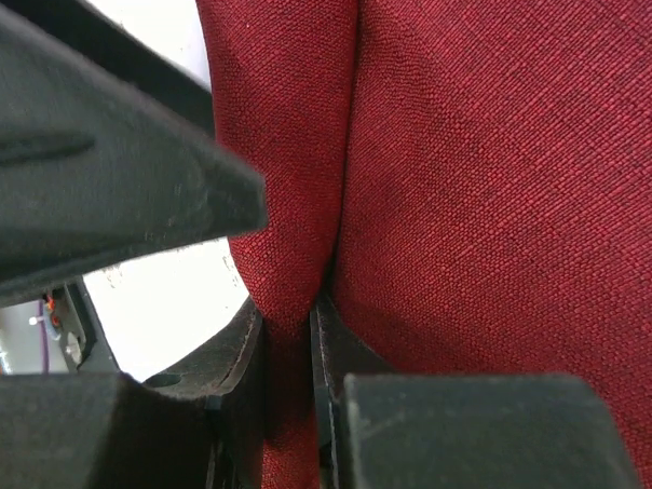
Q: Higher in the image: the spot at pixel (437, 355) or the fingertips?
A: the fingertips
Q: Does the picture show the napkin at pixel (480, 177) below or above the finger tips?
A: above
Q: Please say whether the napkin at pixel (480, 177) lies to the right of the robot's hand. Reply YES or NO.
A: YES
